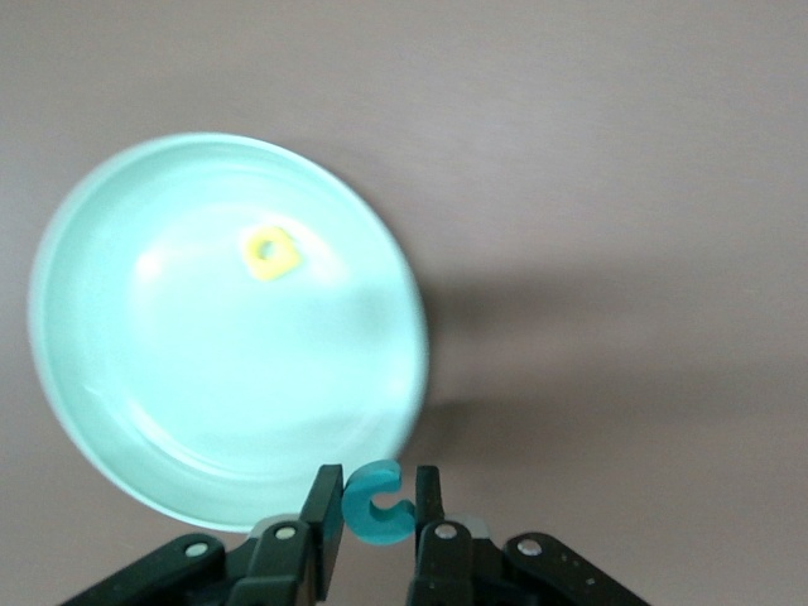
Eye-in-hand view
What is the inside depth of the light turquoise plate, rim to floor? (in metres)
0.018 m

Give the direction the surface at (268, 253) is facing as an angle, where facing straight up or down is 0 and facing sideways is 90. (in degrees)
3 deg

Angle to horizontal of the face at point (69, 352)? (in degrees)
31 deg

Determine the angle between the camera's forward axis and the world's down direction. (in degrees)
12 deg

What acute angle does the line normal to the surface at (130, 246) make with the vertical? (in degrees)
18 deg

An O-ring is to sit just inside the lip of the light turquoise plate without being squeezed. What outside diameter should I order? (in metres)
0.184 m

